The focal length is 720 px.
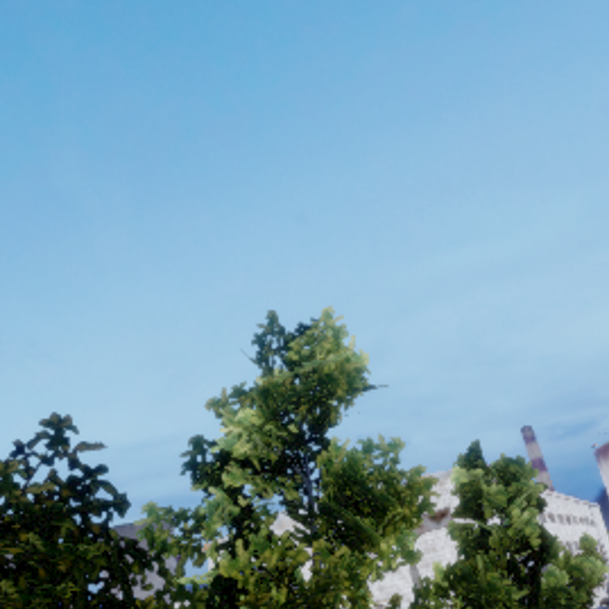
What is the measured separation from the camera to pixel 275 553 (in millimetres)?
9163

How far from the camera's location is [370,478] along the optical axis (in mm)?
11515

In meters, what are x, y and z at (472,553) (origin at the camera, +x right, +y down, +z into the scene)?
(5.55, 8.24, 23.37)

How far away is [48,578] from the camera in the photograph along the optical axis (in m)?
5.02

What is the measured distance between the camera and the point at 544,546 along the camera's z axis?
2185 centimetres

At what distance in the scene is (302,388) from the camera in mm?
10803

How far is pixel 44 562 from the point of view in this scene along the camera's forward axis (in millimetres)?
4936

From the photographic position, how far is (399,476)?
11430mm

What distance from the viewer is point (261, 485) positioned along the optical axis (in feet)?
36.5

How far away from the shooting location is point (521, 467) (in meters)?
23.8

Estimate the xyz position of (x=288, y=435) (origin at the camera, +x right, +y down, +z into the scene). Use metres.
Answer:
(-0.22, 2.08, 11.31)
